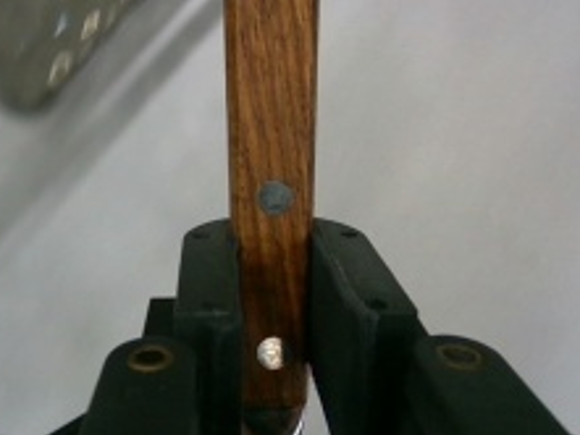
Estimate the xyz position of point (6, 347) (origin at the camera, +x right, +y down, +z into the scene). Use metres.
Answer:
(-0.082, 0.038, 0.155)

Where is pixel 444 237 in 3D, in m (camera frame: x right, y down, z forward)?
(0.048, 0.006, 0.188)

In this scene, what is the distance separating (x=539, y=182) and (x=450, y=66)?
0.048 metres

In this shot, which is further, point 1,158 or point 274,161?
point 1,158

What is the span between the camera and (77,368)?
158mm

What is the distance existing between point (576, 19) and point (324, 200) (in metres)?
0.114

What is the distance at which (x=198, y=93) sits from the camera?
0.181 metres

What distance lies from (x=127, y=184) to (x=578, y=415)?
15.7 centimetres

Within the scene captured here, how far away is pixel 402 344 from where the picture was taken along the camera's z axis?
0.073 metres

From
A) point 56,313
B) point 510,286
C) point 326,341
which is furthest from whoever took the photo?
point 510,286

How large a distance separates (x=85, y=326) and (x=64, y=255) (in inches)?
0.87

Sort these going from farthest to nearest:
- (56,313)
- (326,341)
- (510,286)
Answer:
(510,286) → (56,313) → (326,341)

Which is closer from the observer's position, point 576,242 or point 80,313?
point 80,313

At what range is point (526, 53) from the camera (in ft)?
0.678

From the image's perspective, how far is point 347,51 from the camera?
0.636 ft

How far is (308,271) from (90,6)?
0.108m

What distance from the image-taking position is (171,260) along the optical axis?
169 mm

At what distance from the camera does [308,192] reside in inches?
3.52

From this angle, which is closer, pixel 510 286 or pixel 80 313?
pixel 80 313

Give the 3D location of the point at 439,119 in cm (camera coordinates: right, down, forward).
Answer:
(4.9, -3.2, 19.5)

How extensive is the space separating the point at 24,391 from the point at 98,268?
0.041m

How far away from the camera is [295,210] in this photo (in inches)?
3.49

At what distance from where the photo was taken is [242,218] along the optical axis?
88 millimetres
